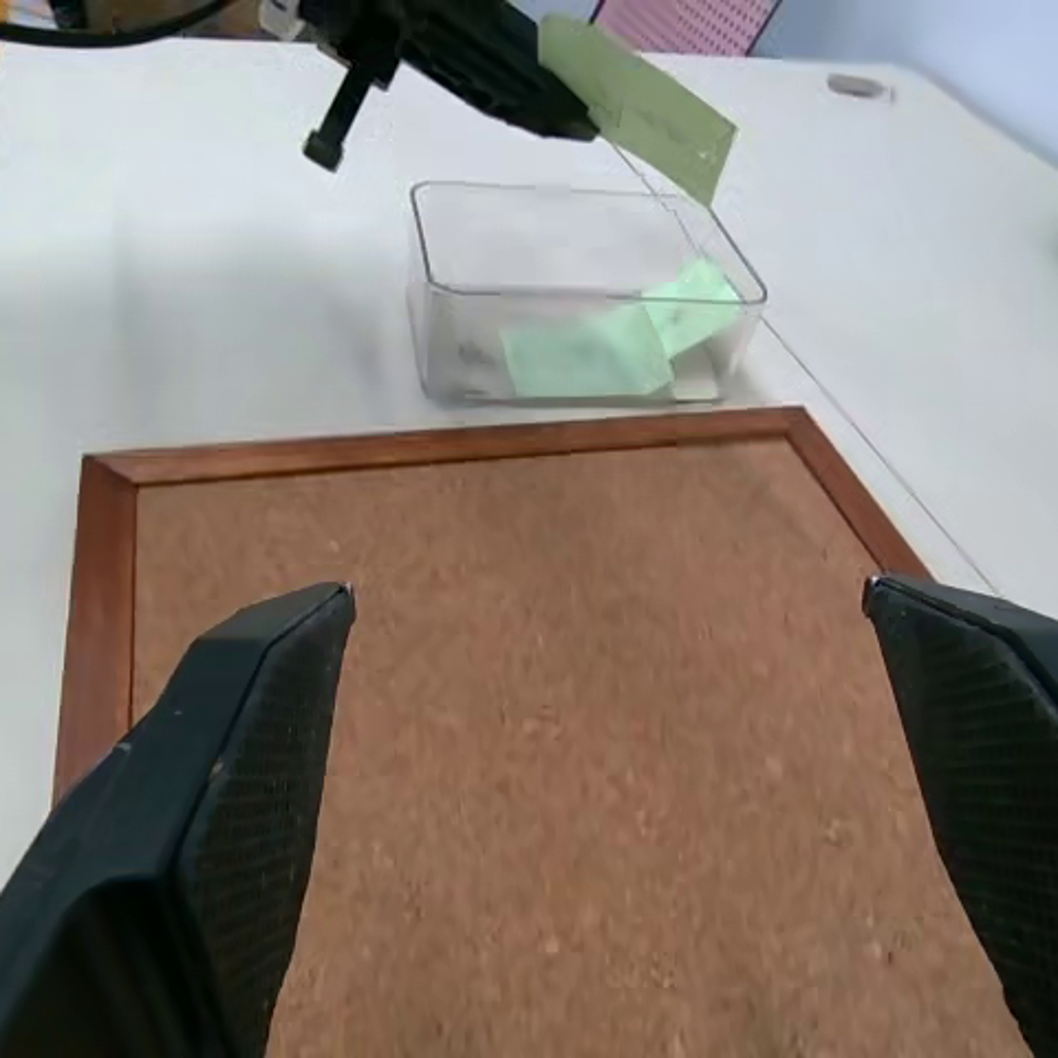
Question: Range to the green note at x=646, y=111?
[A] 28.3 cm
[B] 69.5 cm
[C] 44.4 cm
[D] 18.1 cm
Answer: [A]

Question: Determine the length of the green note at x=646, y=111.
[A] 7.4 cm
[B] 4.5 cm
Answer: [A]

